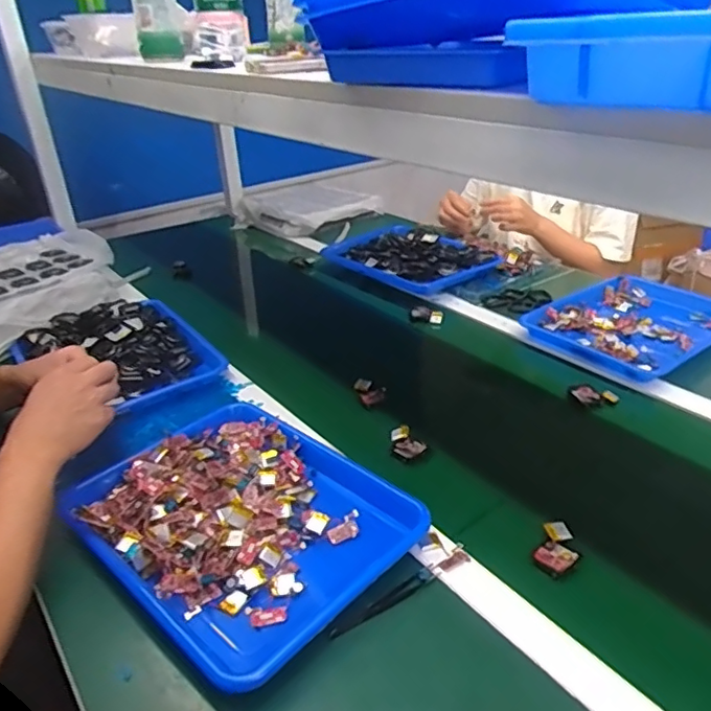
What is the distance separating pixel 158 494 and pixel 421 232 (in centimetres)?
83.9

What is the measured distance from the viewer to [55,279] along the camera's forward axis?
40.72 inches

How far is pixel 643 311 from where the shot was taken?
3.300 feet

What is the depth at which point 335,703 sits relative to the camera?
48.2cm

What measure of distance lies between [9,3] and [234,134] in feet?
1.551

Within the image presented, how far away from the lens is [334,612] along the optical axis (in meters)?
0.509

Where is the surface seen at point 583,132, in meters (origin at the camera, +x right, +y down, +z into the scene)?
(0.136, -0.133, 0.355)

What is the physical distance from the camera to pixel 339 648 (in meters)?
0.516

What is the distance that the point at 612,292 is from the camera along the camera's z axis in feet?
3.468

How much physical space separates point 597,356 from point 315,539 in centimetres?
51.0

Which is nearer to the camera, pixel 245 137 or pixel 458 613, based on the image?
pixel 458 613

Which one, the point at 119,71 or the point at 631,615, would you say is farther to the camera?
the point at 119,71

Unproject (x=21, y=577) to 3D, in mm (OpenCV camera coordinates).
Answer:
(-303, 202, 567)

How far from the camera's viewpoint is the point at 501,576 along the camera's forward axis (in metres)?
0.571

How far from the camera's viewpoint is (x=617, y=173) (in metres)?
0.352

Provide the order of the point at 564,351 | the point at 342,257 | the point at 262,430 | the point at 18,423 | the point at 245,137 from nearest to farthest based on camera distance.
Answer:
the point at 18,423, the point at 262,430, the point at 564,351, the point at 342,257, the point at 245,137

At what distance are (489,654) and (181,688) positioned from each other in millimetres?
250

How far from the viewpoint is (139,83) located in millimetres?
908

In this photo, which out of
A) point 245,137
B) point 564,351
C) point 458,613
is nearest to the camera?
point 458,613

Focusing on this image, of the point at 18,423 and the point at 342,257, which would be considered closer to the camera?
the point at 18,423

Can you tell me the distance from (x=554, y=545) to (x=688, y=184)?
37.3 cm

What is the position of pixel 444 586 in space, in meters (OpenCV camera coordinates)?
(0.081, 0.210, 0.551)

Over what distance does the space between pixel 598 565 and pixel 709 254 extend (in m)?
2.169
